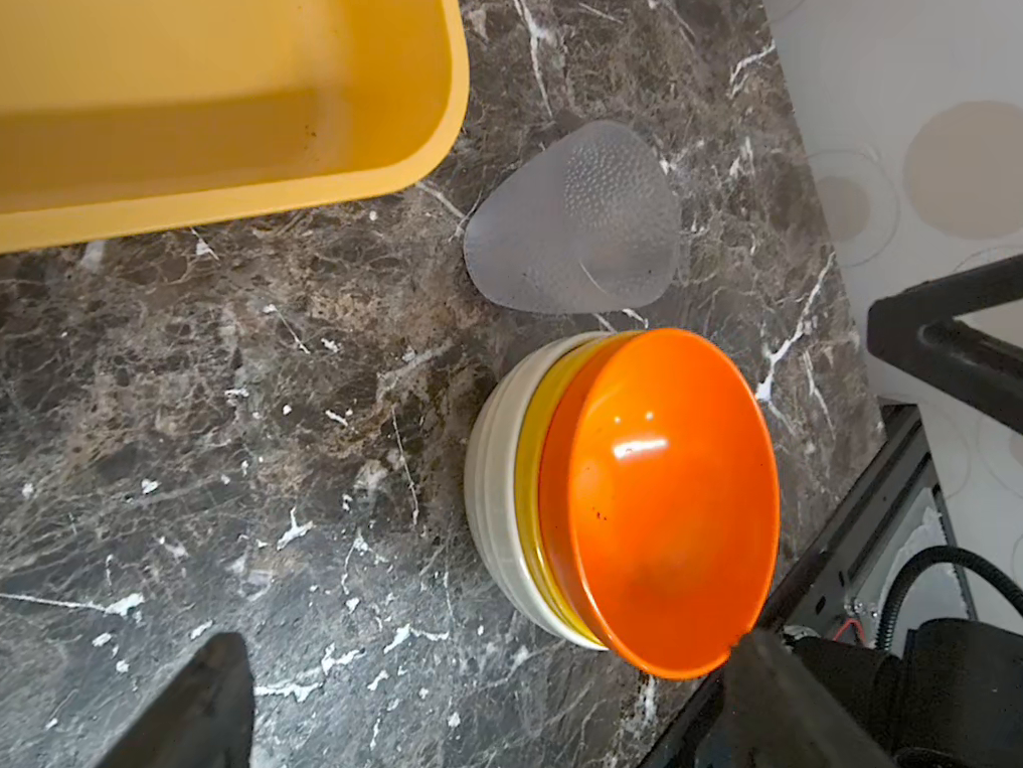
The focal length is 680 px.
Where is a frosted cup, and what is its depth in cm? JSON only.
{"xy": [574, 231], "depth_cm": 25.9}
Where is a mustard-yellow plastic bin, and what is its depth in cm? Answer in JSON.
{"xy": [159, 38], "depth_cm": 24.7}
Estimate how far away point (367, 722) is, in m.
0.26
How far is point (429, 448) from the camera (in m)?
0.29
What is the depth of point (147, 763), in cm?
7.0
